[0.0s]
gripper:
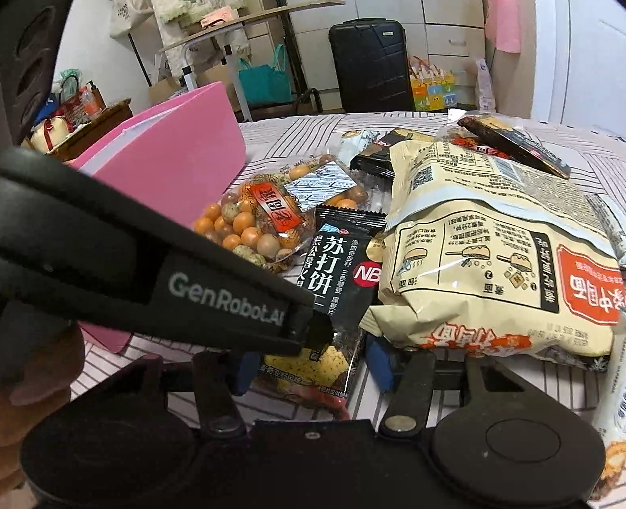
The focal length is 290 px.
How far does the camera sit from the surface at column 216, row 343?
6.0 cm
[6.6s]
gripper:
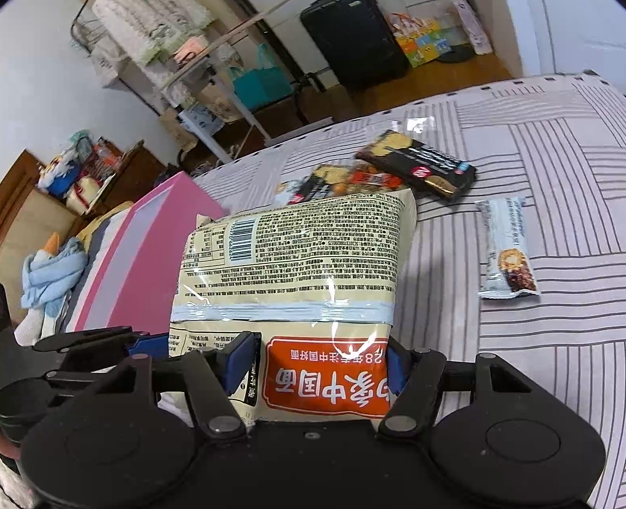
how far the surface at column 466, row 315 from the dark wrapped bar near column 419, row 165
14.9 cm
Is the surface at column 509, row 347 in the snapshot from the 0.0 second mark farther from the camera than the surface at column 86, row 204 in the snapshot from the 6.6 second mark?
Nope
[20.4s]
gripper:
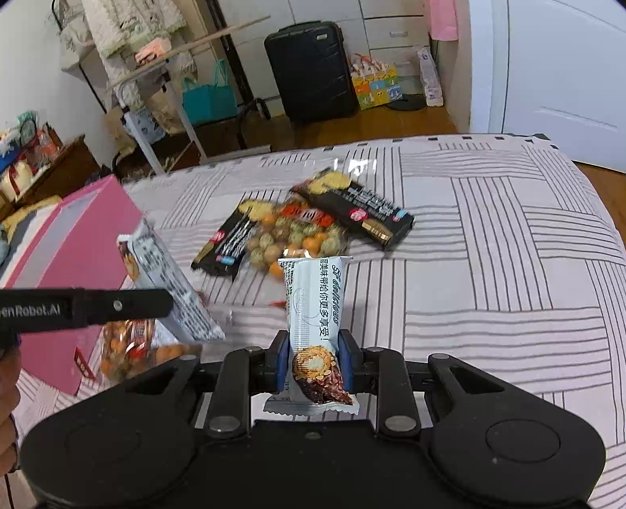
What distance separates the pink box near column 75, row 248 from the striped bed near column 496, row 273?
45.4 cm
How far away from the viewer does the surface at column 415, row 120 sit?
134.1 cm
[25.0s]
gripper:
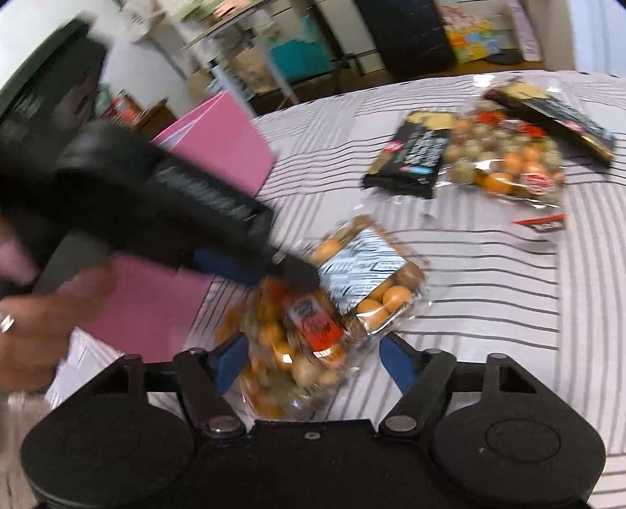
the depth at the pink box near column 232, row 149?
30.3 cm
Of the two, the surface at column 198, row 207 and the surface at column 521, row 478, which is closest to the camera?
The surface at column 521, row 478
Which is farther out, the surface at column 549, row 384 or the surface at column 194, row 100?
The surface at column 194, row 100
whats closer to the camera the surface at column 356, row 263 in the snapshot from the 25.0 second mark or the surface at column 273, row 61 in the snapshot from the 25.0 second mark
The surface at column 356, row 263 in the snapshot from the 25.0 second mark
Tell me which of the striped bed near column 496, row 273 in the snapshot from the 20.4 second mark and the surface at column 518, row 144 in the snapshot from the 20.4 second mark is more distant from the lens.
The surface at column 518, row 144 in the snapshot from the 20.4 second mark
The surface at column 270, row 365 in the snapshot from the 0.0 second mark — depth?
13.4 cm
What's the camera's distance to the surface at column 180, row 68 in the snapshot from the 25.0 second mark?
154.4 cm
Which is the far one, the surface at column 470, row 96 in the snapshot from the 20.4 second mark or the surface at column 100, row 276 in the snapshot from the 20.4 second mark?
The surface at column 470, row 96 in the snapshot from the 20.4 second mark
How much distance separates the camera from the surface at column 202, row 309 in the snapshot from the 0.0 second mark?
5.6 cm
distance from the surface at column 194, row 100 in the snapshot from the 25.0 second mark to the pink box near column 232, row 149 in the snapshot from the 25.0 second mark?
173.0 cm
